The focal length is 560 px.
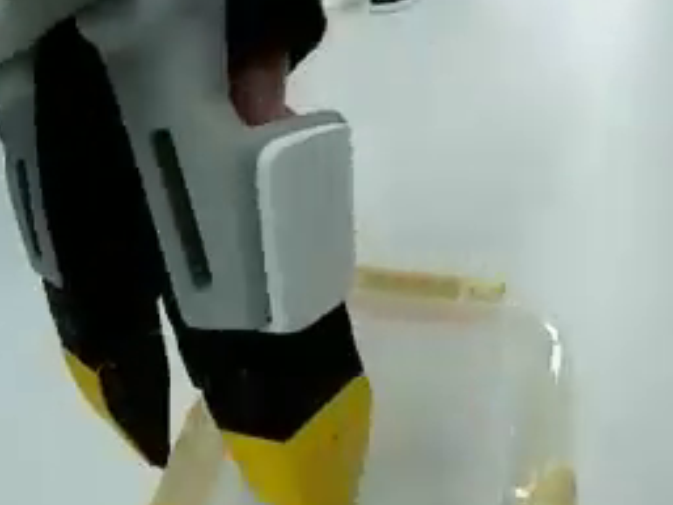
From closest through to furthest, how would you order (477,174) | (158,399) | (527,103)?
(158,399), (477,174), (527,103)

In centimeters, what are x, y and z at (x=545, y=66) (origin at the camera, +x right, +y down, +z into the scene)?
(15.3, -15.1, 39.7)

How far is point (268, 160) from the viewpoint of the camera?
0.245ft

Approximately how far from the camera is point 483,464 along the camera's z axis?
7.95 inches

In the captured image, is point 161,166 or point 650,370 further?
point 650,370

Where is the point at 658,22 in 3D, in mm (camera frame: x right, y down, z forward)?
(272, -225, 415)

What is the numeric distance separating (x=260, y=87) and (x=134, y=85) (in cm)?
2.0

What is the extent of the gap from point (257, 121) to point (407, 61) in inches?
16.24

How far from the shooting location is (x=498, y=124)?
35.6cm

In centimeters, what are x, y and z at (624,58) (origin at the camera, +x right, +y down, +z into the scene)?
(21.4, -16.3, 38.0)

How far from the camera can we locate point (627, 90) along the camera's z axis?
1.142 ft

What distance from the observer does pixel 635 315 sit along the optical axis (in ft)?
0.731

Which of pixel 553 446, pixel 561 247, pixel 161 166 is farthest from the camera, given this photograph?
pixel 561 247

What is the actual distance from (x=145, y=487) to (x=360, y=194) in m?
0.209

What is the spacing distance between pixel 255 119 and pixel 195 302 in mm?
31

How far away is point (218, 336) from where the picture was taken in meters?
0.095

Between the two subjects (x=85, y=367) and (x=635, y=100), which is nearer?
(x=85, y=367)

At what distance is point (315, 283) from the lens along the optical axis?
86 millimetres

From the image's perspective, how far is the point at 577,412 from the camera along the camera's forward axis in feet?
0.664

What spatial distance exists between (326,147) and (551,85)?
0.349 m

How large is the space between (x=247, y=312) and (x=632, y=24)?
0.481 metres

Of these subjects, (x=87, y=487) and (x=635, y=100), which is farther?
(x=635, y=100)

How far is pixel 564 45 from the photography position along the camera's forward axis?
0.415 m
